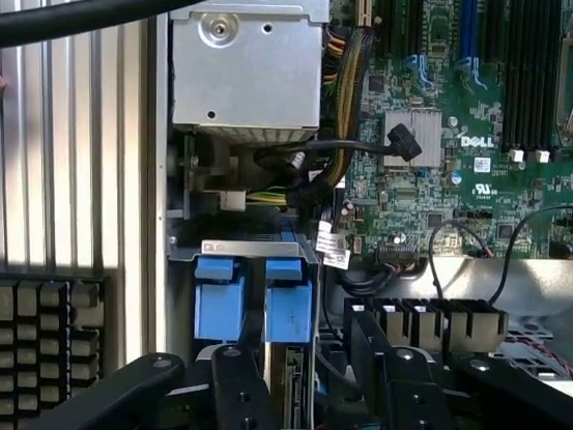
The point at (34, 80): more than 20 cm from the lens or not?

Yep.

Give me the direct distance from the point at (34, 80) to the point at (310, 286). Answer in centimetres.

Around 29.6 cm.

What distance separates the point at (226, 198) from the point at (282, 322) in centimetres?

Around 8.2 cm.

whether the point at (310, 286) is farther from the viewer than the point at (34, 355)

Nope.

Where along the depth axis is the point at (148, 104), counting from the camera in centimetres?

Around 33.2 cm.

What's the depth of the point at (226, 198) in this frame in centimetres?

Around 23.7 cm.

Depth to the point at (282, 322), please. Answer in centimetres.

Around 19.1 cm.

